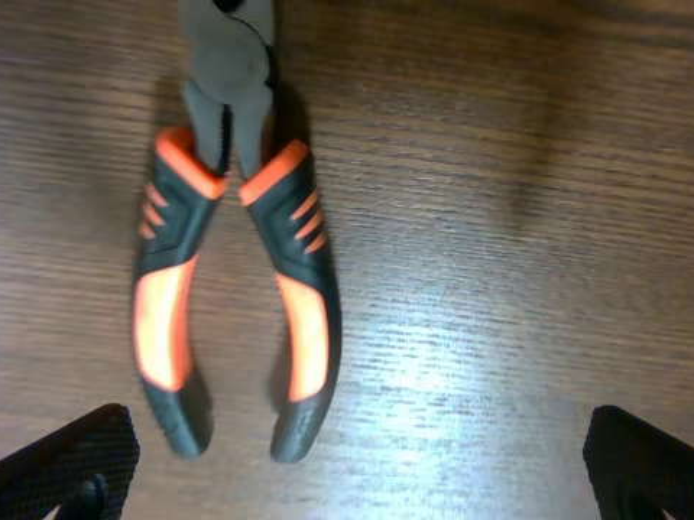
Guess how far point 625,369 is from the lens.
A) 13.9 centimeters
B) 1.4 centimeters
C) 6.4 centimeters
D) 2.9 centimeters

A) 13.9 centimeters

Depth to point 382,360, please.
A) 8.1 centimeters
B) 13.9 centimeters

B) 13.9 centimeters

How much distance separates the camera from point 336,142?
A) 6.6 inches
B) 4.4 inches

B) 4.4 inches

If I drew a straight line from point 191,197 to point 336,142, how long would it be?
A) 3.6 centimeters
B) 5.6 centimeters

A) 3.6 centimeters

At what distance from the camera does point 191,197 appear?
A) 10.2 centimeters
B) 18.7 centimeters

A) 10.2 centimeters

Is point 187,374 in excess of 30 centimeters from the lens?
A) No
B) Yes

A) No

